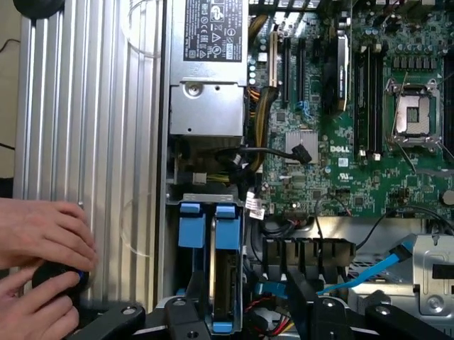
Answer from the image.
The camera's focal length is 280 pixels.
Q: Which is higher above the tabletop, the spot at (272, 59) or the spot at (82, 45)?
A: The spot at (272, 59).
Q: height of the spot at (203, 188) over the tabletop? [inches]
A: About 4 inches.
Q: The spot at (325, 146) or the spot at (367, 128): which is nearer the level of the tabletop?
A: The spot at (325, 146).
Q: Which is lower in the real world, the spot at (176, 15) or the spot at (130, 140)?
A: The spot at (130, 140).
